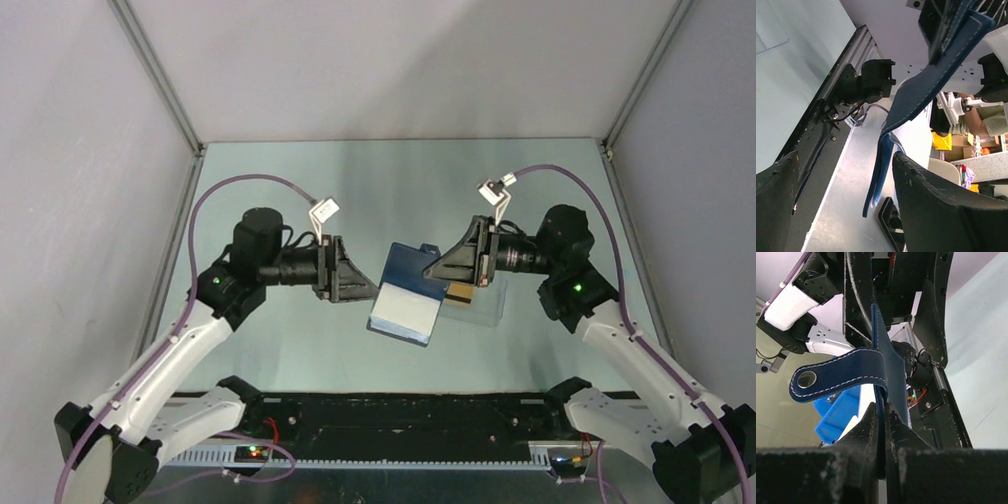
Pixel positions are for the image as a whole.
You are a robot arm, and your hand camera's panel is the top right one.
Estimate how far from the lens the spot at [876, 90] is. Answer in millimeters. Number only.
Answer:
506
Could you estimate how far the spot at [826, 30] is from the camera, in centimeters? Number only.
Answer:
58.6
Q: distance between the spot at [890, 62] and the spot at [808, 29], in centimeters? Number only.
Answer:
21.6
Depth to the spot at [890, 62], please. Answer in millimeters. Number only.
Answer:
510
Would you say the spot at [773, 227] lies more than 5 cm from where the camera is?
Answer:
Yes
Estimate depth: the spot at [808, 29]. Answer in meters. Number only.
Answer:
0.523
